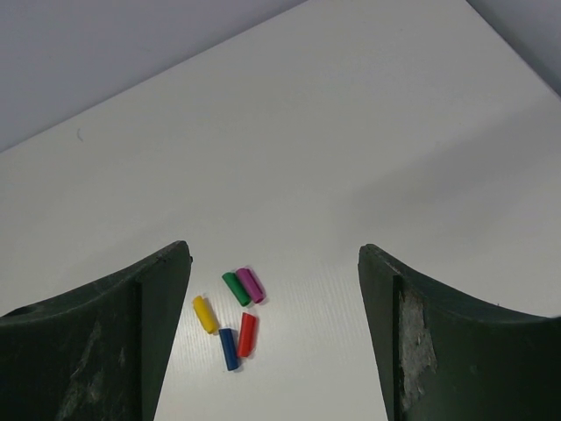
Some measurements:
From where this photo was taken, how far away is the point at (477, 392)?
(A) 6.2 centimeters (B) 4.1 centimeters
A
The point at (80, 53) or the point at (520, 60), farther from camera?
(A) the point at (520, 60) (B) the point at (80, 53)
B
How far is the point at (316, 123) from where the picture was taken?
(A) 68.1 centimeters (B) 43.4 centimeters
B
